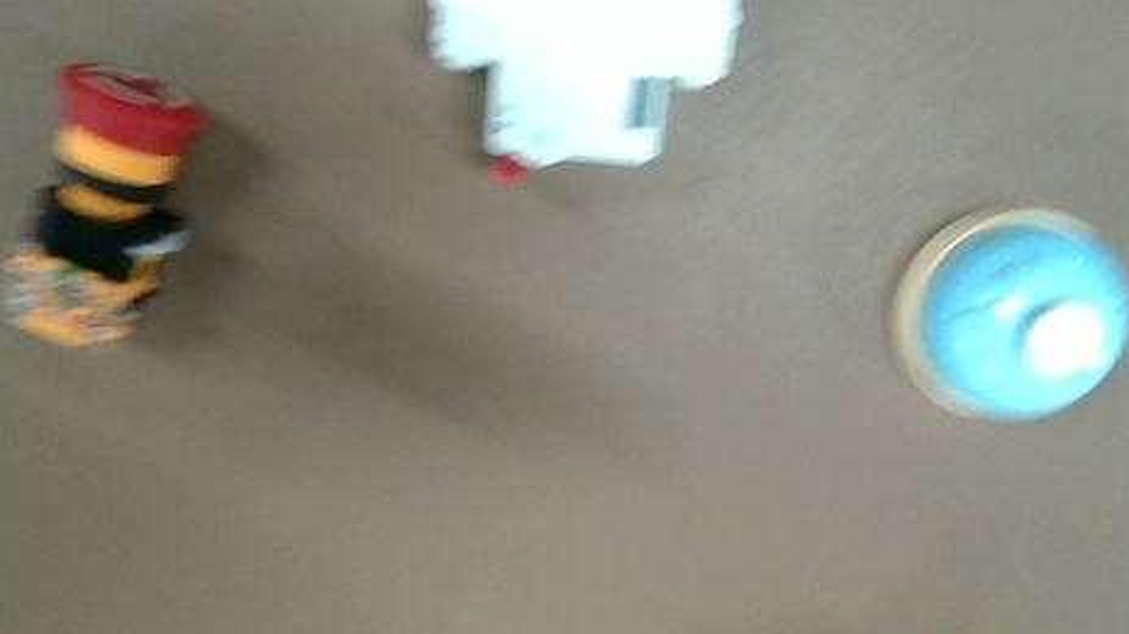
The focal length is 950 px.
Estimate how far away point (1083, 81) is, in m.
0.283
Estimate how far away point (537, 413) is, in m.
0.313
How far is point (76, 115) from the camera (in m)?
0.256
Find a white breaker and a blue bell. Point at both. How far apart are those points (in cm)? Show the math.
White breaker: at (588, 10), depth ≈ 24.5 cm
Blue bell: at (1010, 320), depth ≈ 26.9 cm
Gap in the image plane ≈ 14.5 cm
Depth gap = 26.9 - 24.5 = 2.4 cm
Total distance = √(gap in the image plane² + depth gap²) = √(14.5² + 2.4²) = 14.7 cm
